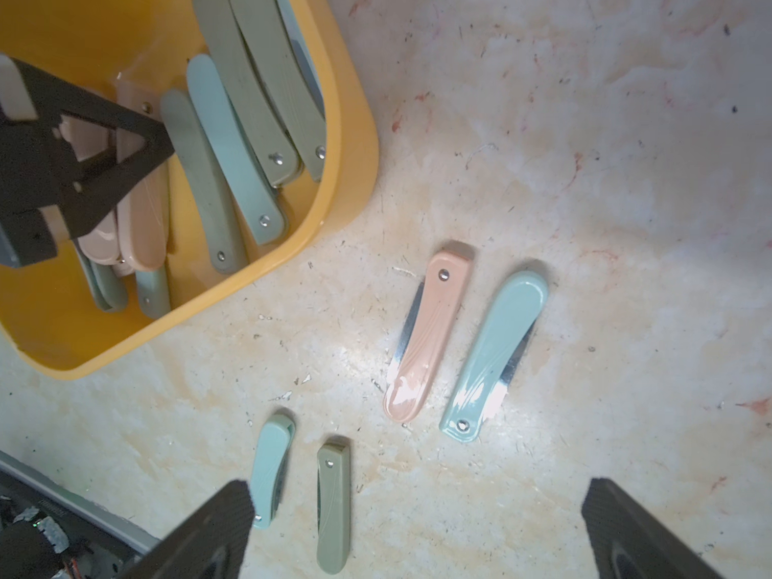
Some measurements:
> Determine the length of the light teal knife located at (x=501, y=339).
9.8 cm
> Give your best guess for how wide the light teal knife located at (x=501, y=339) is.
2.5 cm
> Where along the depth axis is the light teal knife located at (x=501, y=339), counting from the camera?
17.5 cm
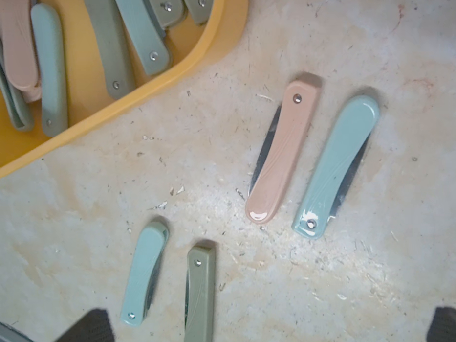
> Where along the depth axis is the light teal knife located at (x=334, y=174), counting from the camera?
21.2 cm
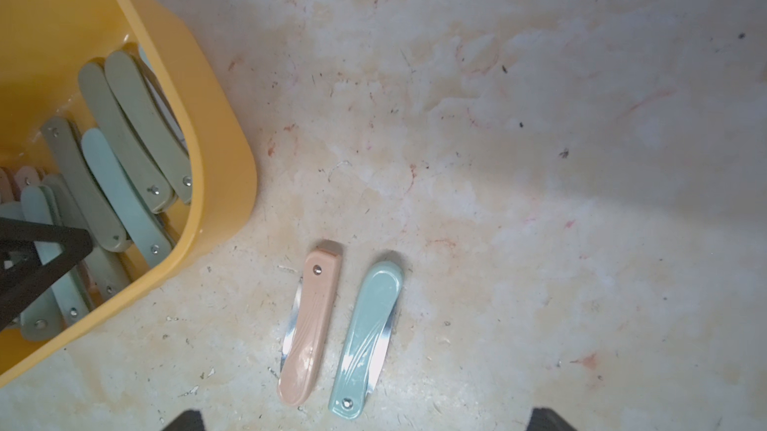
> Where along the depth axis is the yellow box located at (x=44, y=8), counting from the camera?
17.6 cm
